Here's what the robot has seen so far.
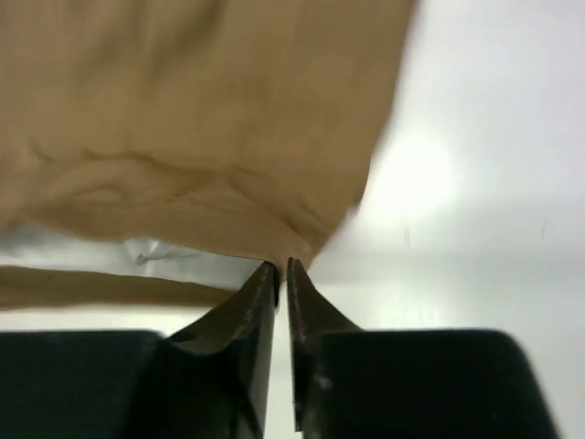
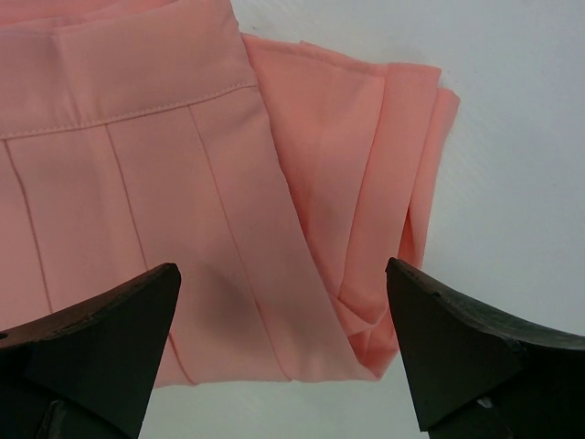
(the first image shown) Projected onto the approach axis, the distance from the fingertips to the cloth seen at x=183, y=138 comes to 13.6 centimetres.
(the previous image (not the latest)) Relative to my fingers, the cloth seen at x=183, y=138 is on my left.
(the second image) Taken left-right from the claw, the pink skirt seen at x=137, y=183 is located 7.5 centimetres to the left.
